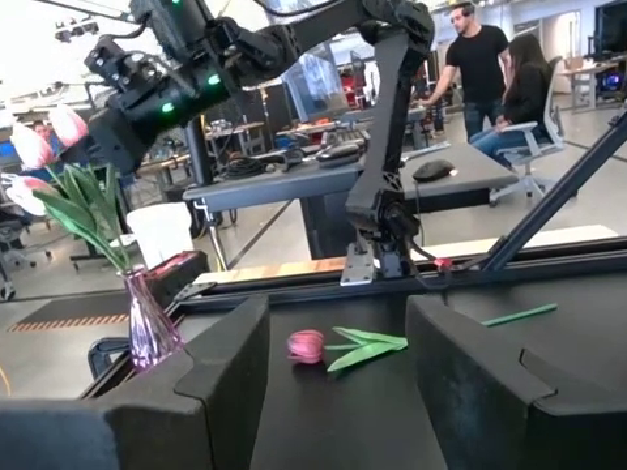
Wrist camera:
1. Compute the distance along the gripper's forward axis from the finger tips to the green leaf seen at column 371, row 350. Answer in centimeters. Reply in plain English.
In the gripper's forward direction, the gap from the tips to the green leaf seen at column 371, row 350 measures 32.6cm.
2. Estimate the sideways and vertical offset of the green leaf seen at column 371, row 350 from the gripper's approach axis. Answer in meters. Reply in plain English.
The sideways and vertical offset from the gripper's axis to the green leaf seen at column 371, row 350 is 0.071m to the right and 0.237m down.
